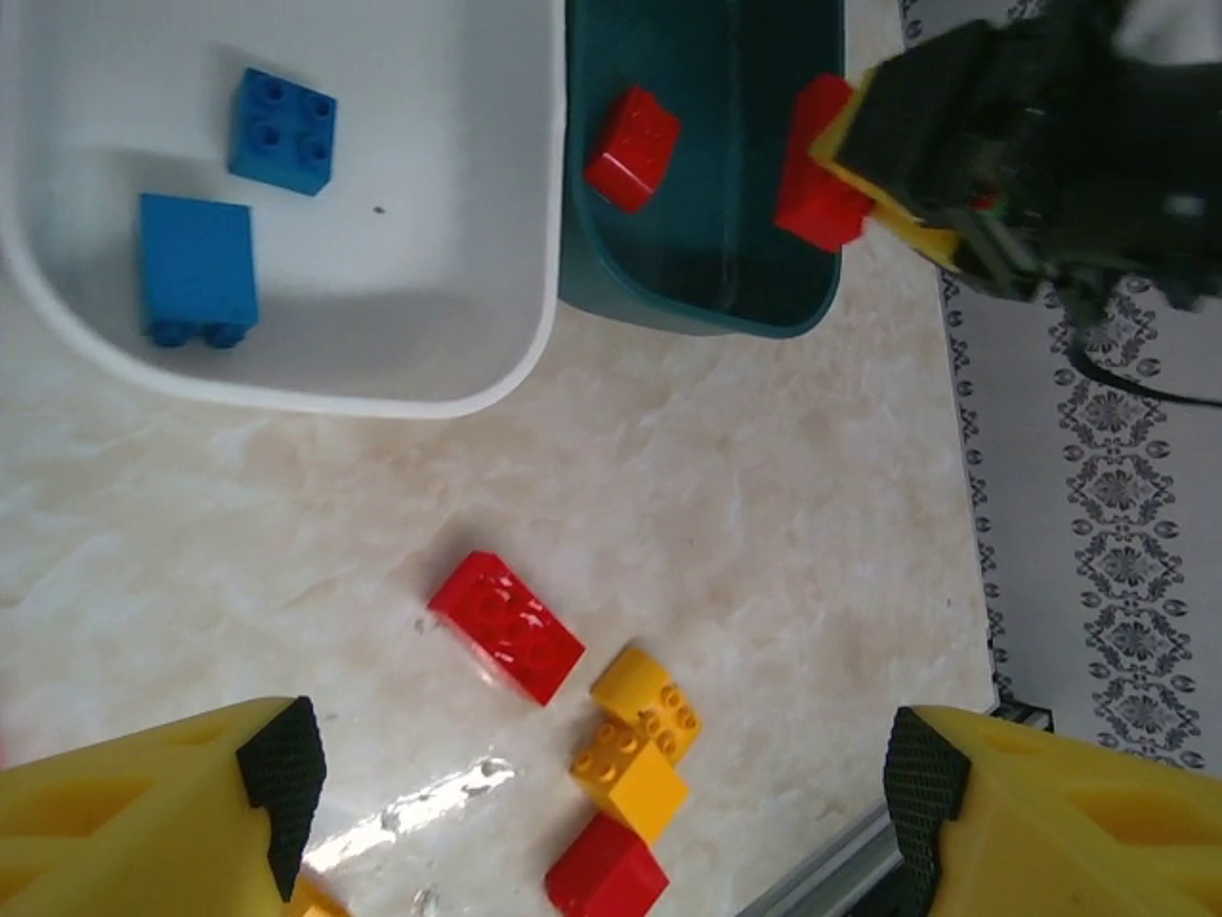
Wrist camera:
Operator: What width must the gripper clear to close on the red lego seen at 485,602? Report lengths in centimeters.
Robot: 3.3 cm
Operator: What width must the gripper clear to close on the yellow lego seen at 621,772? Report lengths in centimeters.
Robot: 4.9 cm
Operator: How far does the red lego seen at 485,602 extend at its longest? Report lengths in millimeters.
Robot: 66 mm
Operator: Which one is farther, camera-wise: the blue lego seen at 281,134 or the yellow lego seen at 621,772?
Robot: the yellow lego
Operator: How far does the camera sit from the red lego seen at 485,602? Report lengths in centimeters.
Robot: 30.3 cm
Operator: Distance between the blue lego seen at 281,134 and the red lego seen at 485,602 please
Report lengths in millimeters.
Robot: 187 mm
